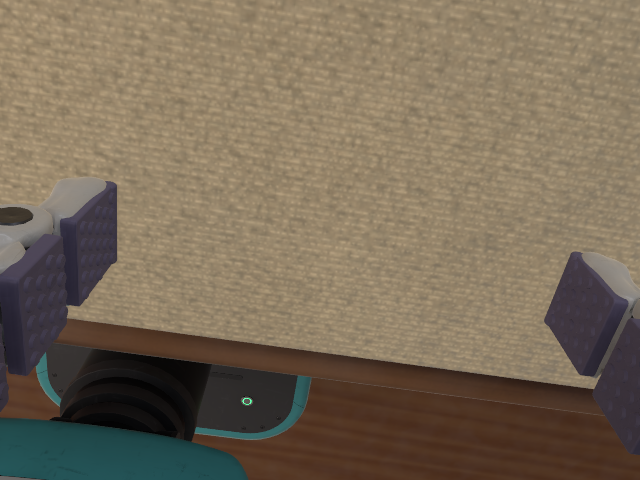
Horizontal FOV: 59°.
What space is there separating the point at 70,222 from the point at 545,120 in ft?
0.75

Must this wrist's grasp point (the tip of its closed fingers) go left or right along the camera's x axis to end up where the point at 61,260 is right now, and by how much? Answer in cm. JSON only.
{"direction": "left", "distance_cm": 5.7}

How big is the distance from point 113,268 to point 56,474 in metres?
0.28

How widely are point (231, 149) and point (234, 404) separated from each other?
0.80 m

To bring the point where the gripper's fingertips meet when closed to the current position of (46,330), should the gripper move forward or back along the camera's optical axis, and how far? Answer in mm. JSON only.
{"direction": "back", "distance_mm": 37}

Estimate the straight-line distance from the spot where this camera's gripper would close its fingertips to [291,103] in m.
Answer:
0.14

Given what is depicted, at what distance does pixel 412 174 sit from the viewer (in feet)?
0.94

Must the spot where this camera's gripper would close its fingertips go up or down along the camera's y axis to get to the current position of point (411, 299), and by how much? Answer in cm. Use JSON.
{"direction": "down", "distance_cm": 3.0}

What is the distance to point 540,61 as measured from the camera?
0.26 meters

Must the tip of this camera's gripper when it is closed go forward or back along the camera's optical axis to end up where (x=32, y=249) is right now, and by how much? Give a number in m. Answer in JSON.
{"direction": "back", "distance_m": 0.042}

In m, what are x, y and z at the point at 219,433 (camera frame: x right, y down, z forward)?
(-0.183, 0.351, 1.035)

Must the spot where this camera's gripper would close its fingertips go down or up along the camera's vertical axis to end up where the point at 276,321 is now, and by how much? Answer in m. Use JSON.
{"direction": "down", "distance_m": 0.043}

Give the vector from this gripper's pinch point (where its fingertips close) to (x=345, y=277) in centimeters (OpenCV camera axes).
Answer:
(0.8, 1.7, 16.6)

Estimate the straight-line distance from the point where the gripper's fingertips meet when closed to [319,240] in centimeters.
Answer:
15.6

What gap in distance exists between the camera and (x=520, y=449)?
4.501 feet

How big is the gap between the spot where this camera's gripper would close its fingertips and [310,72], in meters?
0.14

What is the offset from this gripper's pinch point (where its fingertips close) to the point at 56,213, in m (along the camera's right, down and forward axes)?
(-0.061, -0.009, -0.029)

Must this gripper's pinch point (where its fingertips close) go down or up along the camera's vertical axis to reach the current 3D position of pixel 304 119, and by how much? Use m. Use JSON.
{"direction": "up", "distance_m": 0.062}

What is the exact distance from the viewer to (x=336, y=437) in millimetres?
1362

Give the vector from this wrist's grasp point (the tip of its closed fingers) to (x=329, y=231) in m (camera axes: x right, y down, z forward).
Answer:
(-0.001, -0.008, 0.154)
